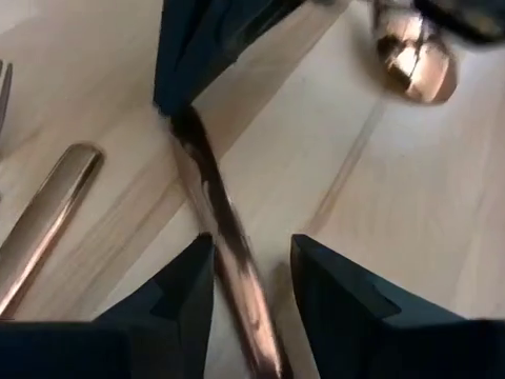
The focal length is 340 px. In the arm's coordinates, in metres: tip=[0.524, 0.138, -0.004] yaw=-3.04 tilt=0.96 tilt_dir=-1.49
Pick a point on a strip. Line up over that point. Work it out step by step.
Strip: pixel (217, 211)
Where the gripper would land: (251, 252)
Error right in the image ≈ -0.012 m
Error up in the image ≈ 0.015 m
Image right, in the arm's axes = (cos(yaw), sin(yaw)) = (cos(-3.04), sin(-3.04)) = (-0.995, -0.101)
Image up, in the arm's axes = (-sin(yaw), cos(yaw)) = (0.101, -0.995)
Move = error right · image right + error up · image up = -0.012 · (-0.995, -0.101) + 0.015 · (0.101, -0.995) = (0.013, -0.014) m
Target = tip + move = (0.524, 0.138) + (0.013, -0.014) = (0.537, 0.124) m
Length of the move = √(0.013² + (-0.014)²) = 0.019 m
Lined up to begin with (within 0.02 m)? 0.019 < 0.02, so yes
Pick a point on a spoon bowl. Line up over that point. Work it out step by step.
Spoon bowl: pixel (417, 63)
Where the gripper would land: (251, 252)
Error right in the image ≈ 0.081 m
Error up in the image ≈ 0.091 m
Image right, in the arm's axes = (cos(yaw), sin(yaw)) = (cos(-3.04), sin(-3.04)) = (-0.995, -0.101)
Image up, in the arm's axes = (-sin(yaw), cos(yaw)) = (0.101, -0.995)
Move = error right · image right + error up · image up = 0.081 · (-0.995, -0.101) + 0.091 · (0.101, -0.995) = (-0.071, -0.099) m
Target = tip + move = (0.524, 0.138) + (-0.071, -0.099) = (0.453, 0.039) m
Length of the move = √((-0.071)² + (-0.099)²) = 0.122 m
Lined up to begin with (within 0.02 m)? 0.122 ≥ 0.02, so no
